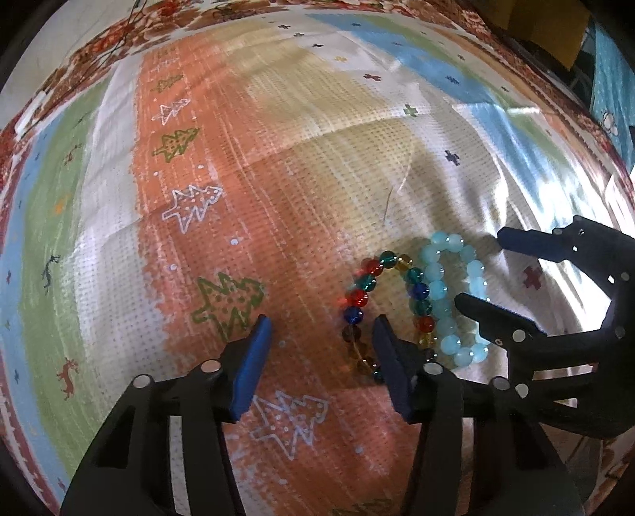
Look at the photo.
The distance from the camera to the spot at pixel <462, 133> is 17.3 centimetres.
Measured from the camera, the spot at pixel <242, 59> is 19.8 centimetres away.
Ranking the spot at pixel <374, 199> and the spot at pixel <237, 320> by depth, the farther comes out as the spot at pixel <374, 199>.
